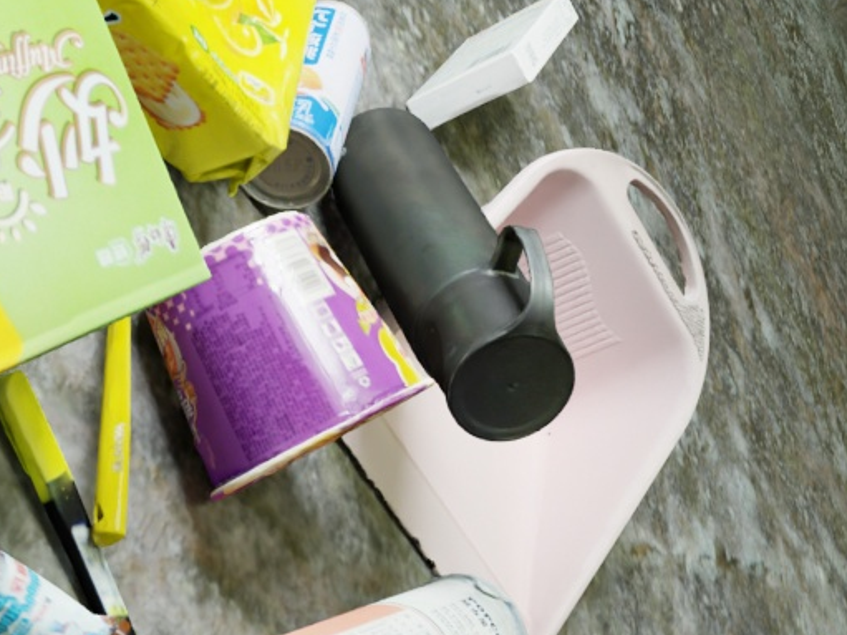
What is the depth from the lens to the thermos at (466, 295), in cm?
76.4
